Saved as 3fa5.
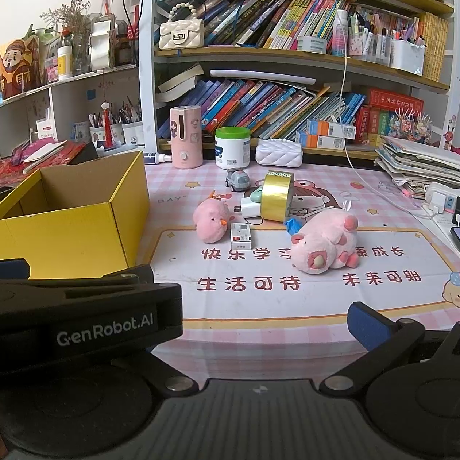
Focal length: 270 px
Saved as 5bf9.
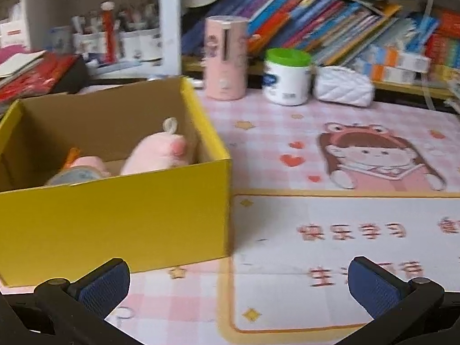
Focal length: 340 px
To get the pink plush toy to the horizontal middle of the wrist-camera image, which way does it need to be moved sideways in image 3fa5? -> Left.
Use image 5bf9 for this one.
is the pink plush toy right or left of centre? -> Left.
